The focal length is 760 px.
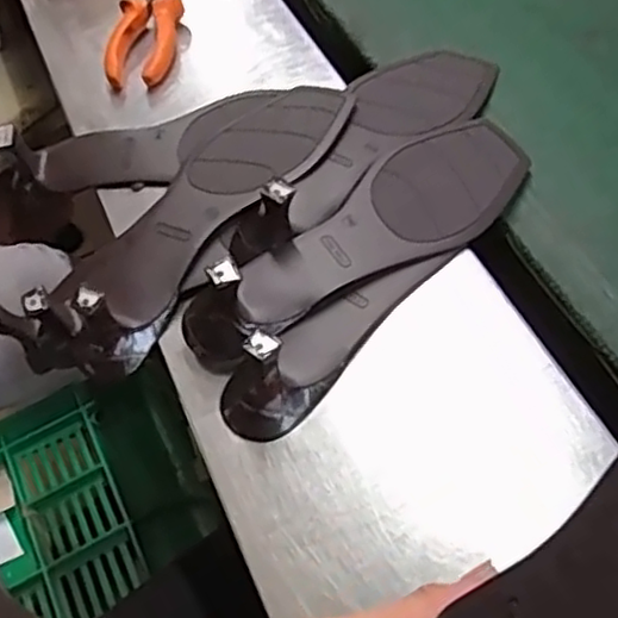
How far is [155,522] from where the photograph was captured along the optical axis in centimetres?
66.1

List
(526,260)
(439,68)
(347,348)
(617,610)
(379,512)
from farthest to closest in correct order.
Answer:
(439,68), (526,260), (347,348), (379,512), (617,610)

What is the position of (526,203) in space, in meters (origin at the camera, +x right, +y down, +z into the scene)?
(0.144, -0.070, 0.506)

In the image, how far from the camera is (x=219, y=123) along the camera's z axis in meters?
0.55

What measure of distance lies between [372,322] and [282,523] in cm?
12.9

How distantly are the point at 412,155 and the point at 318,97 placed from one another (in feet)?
0.27

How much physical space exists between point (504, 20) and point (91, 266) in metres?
0.39

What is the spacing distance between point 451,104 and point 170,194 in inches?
8.22

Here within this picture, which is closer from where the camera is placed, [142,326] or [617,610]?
[617,610]

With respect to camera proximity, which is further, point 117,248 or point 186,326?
point 117,248

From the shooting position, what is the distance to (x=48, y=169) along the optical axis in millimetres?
563

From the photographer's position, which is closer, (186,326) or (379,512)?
(379,512)

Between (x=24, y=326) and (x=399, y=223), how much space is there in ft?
0.84

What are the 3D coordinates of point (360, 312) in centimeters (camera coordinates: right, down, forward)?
(3.0, 0.2, 44.5)

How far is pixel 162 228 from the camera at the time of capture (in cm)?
48.9

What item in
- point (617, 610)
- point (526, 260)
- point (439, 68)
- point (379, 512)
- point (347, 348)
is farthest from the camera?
point (439, 68)

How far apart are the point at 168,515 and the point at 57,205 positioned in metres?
0.41

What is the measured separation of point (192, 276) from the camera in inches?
18.56

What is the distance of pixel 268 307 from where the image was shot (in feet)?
1.45

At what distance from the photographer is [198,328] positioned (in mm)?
448

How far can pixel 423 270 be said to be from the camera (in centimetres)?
46.0

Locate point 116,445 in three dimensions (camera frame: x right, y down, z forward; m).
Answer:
(-0.206, 0.146, 0.800)

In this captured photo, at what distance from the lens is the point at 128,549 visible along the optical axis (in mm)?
634
